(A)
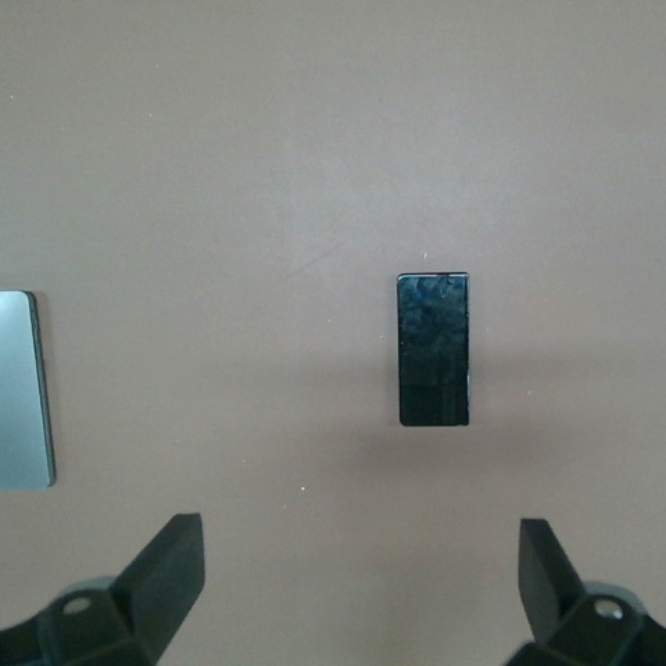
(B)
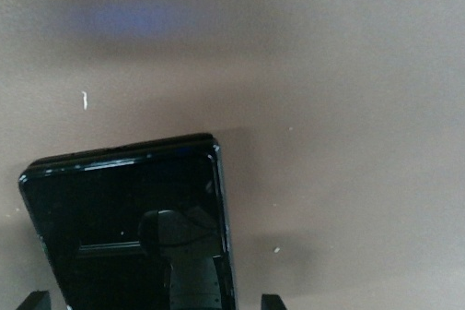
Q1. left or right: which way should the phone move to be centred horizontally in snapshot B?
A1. Right

